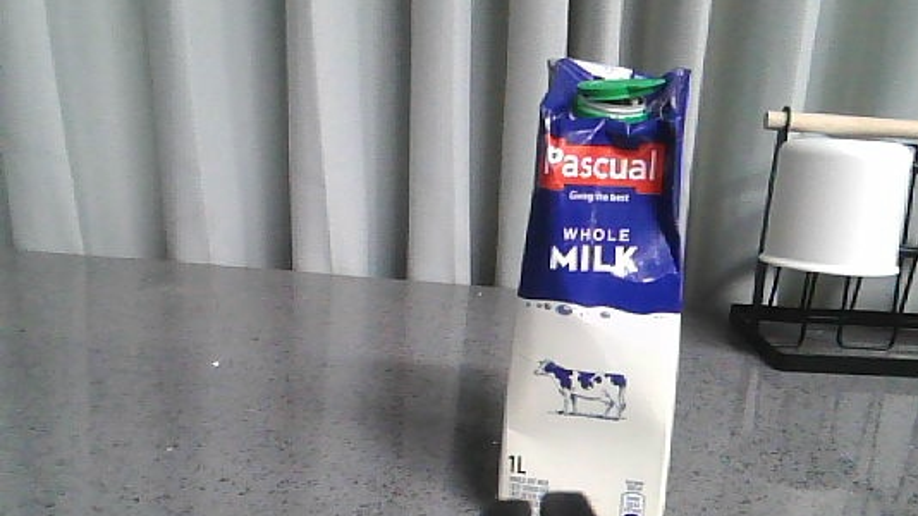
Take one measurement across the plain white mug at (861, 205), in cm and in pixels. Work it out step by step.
True span ≈ 9.0 cm
Edge pixels: (855, 276), (868, 141)
Span in pixels = sqrt((868 - 855)^2 + (276 - 141)^2) = 136 px
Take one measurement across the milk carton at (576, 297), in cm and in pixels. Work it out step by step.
True span ≈ 6.6 cm
Edge pixels: (519, 292), (680, 306)
Span in pixels = sqrt((680 - 519)^2 + (306 - 292)^2) = 162 px
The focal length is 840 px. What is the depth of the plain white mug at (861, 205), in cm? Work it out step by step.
Depth = focal length * true span / span in pixels = 840 * 9.0 / 136 = 55.6 cm
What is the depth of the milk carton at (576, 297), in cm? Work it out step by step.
Depth = focal length * true span / span in pixels = 840 * 6.6 / 162 = 34.2 cm
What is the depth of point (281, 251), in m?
0.810
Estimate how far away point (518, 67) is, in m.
0.744
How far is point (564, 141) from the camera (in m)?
0.325
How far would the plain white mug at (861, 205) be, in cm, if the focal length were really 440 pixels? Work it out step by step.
Depth = focal length * true span / span in pixels = 440 * 9.0 / 136 = 29.1 cm
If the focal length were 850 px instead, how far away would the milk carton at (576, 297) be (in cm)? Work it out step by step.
Depth = focal length * true span / span in pixels = 850 * 6.6 / 162 = 34.6 cm
